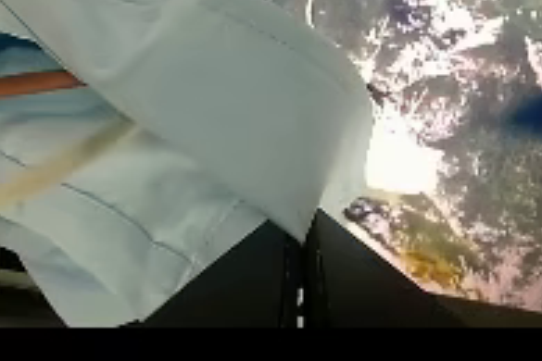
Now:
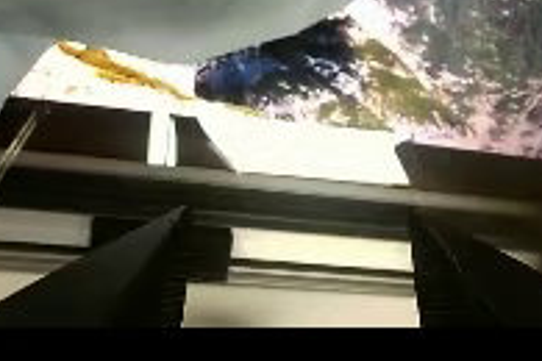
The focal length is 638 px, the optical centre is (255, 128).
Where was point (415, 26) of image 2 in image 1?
[456, 176]
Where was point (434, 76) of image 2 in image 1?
[467, 225]
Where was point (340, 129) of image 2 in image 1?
hidden
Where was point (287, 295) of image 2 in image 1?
out of view
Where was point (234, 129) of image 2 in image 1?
hidden
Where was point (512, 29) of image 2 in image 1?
out of view
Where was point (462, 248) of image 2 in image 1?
on the gripper
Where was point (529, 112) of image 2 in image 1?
out of view
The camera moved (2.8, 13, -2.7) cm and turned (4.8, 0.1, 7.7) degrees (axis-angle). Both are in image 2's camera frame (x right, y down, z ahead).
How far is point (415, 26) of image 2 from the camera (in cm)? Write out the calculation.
In image 1: (456, 176)
Lens distortion: small
With the camera's turn undone = (456, 176) rotated by (-4.8, -0.1, -7.7) degrees = (465, 202)
Parallax in y = 202 - 26 = 176 px
Pixels from centre = 202 - 128 = 74 px
Depth = (focal length * move down - pixels from centre * move ahead) / parallax = (638 * 13 - 74 * (-2.7)) / 176 = (8294 - (-199.8)) / 176 = 8493.8 / 176 = 48.3 cm
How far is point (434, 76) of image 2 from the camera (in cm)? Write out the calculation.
In image 1: (467, 225)
Lens distortion: small
With the camera's turn undone = (467, 225) rotated by (-4.8, -0.1, -7.7) degrees = (484, 250)
Parallax in y = 250 - 76 = 174 px
Pixels from centre = 250 - 128 = 122 px
Depth = (focal length * move down - pixels from centre * move ahead) / parallax = (638 * 13 - 122 * (-2.7)) / 174 = (8294 - (-329.4)) / 174 = 8623.4 / 174 = 49.6 cm
